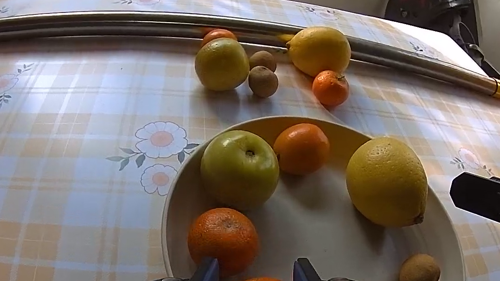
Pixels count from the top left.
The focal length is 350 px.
Someone ordered these by distance from the lens, farthest first: the little mandarin at (331, 86), then the small brown fruit at (420, 271). Is that correct or wrong? correct
Pulling a string tight with the little mandarin at (331, 86) as the anchor and the green apple at (240, 169) as the far end, which way does it stretch in the image, right or left? left
To approach the small brown fruit at (420, 271), should a gripper at the image's centre head right or left in the picture? right
If the photo is trimmed a little at a time from the top, which of the orange at (302, 148) or the yellow-green apple at (222, 63) gets cut off first? the yellow-green apple
